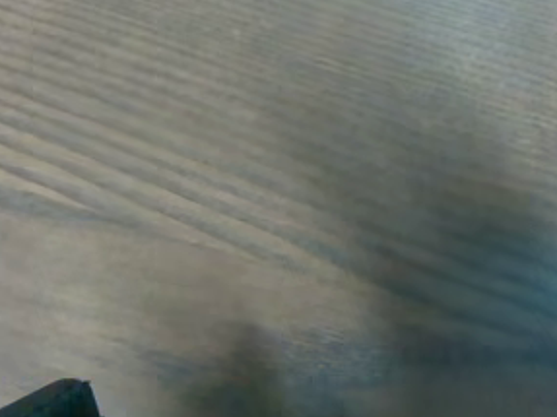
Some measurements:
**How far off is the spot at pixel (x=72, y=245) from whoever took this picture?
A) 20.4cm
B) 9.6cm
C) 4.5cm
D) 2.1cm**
A)

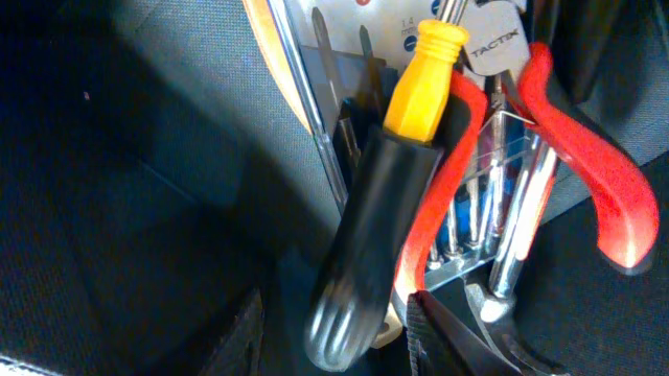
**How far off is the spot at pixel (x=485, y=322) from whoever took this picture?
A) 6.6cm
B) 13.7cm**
B)

